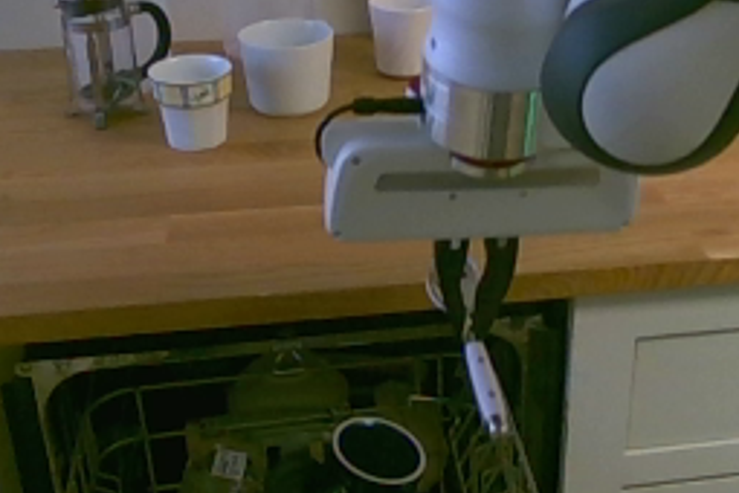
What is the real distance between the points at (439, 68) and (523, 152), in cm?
7.1
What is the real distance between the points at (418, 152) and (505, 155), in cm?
5.6
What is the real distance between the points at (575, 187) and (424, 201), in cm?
9.6
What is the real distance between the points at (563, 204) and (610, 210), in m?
0.032
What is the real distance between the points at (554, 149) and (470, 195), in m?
0.066
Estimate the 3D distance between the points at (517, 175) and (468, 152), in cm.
5.5
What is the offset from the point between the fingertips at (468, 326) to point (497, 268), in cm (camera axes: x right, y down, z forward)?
1.8, -4.4, -4.2
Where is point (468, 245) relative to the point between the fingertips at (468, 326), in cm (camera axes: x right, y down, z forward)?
-0.2, -6.1, -5.7
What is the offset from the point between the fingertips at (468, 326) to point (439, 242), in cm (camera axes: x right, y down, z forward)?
-2.1, -6.3, -6.0
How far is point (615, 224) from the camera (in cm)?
75.4
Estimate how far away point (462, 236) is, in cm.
75.3
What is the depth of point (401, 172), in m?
0.713
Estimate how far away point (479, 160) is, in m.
0.701
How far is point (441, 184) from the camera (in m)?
0.722
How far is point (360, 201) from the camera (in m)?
0.719
